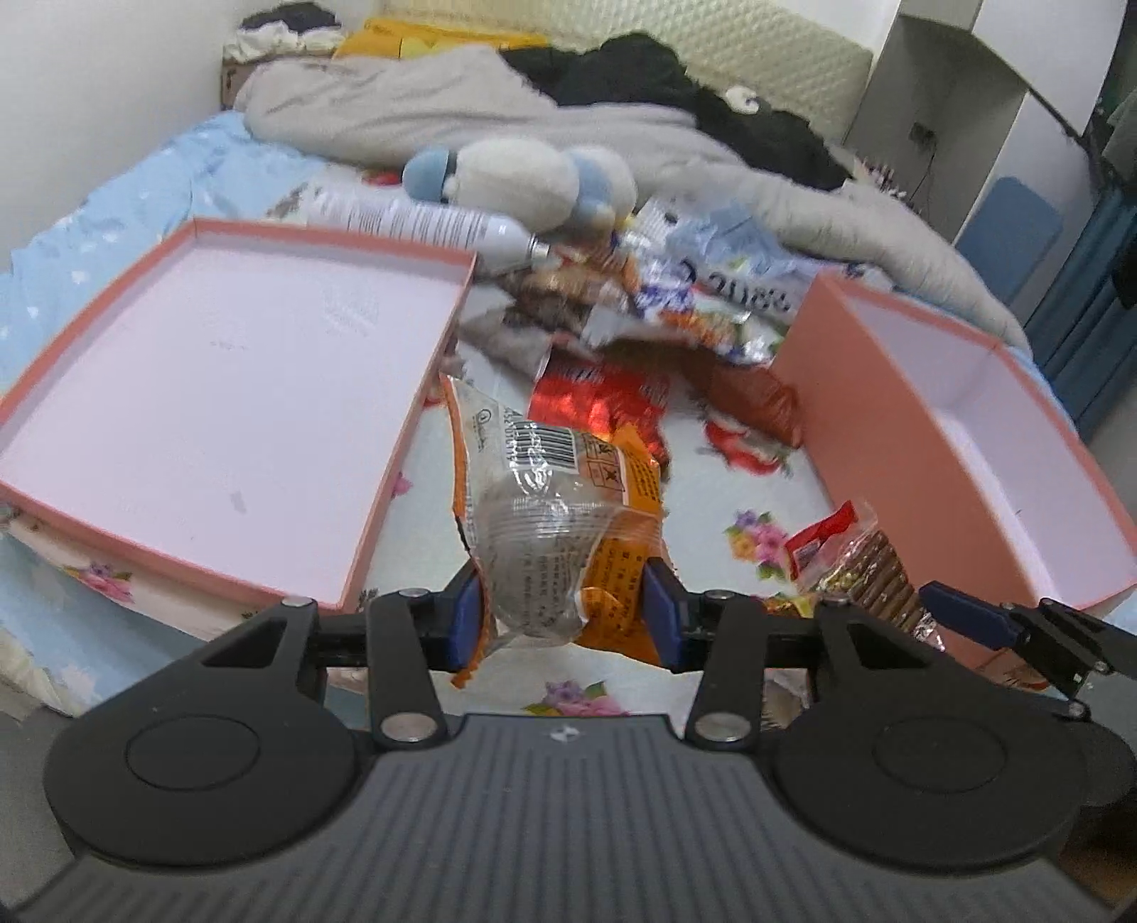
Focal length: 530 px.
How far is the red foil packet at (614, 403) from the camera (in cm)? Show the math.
True span ≈ 9.3 cm
Opposite edges: (541, 376), (659, 421)
Span in pixels = √((659 - 541)² + (421 - 376)²) = 126 px
Distance = focal length · true span / span in pixels = 530 · 9.3 / 126 = 39.1 cm
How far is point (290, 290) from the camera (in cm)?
41.1
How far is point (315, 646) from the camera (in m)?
0.084
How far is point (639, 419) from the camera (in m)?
0.378
